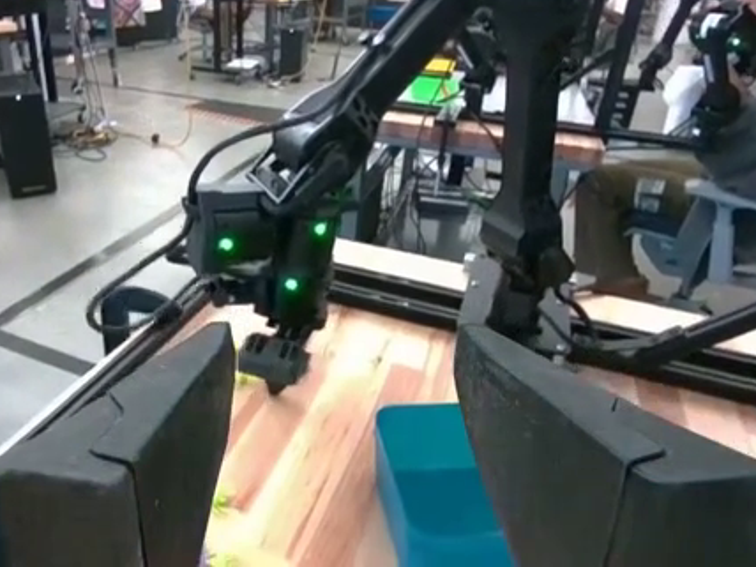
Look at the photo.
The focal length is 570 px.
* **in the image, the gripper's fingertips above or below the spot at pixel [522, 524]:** above
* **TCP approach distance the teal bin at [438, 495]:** 28 centimeters
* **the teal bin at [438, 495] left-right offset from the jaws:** right 11 centimeters
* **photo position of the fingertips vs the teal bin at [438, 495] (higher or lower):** higher
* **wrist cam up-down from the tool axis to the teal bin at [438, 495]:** down 30 centimeters
